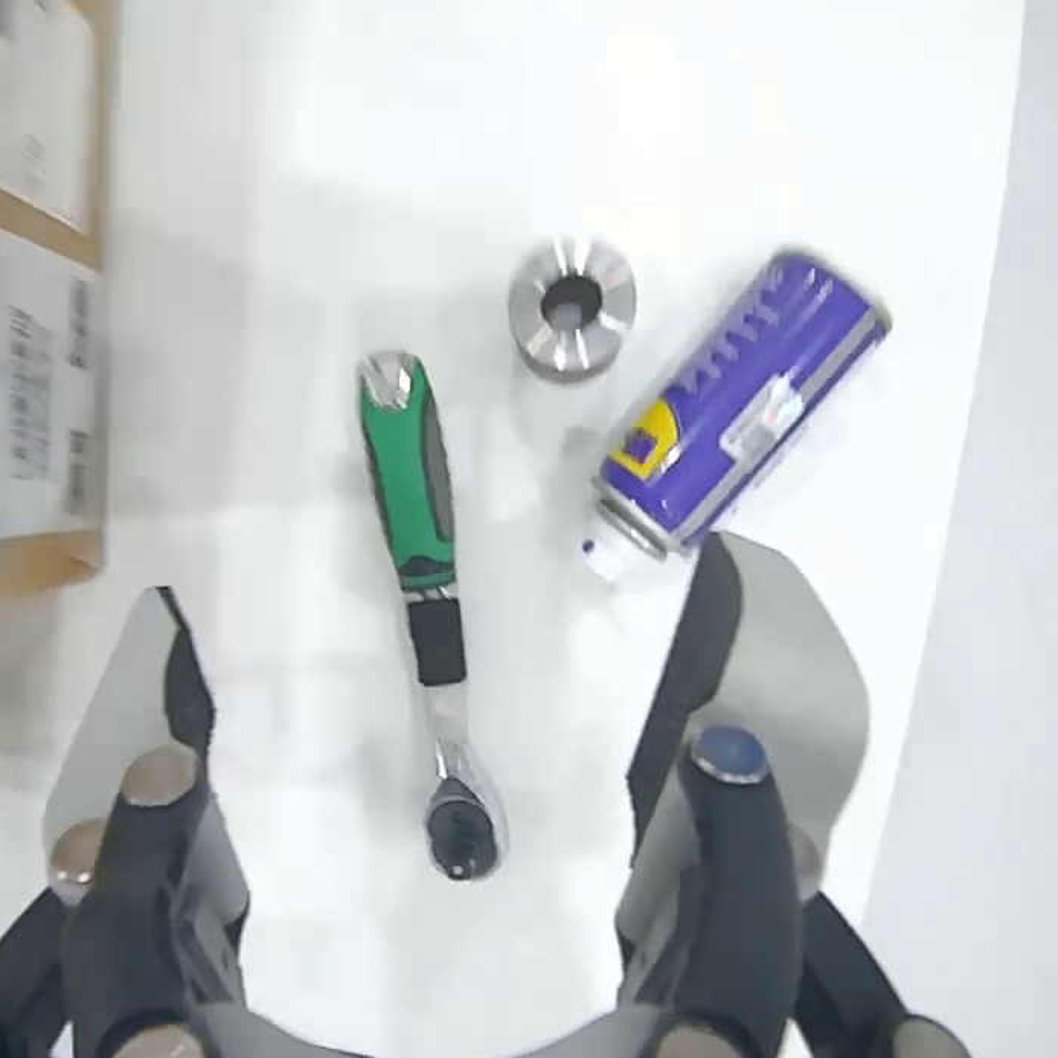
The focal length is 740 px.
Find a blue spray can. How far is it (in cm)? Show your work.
Pixel: (698, 445)
Endpoints: (591, 566), (844, 278)
Span in pixels = √((844 - 591)² + (566 - 278)²) = 383 px
Real span ≈ 12.0 cm
Depth = focal length × real span / span in pixels = 740 × 12.0 / 383 = 23.2 cm
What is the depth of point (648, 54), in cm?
25.4
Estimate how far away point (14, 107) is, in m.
0.231
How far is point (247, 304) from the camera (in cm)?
28.9
